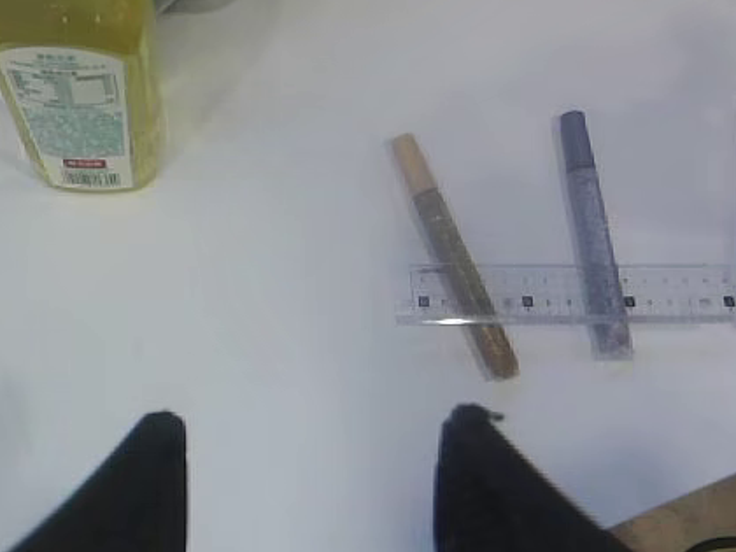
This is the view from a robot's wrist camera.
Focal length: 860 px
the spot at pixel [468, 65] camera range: 0.465 metres.
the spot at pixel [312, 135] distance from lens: 0.434 metres.
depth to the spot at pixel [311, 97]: 0.441 metres.
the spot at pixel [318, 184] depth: 0.426 metres.
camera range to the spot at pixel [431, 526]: 0.385 metres.
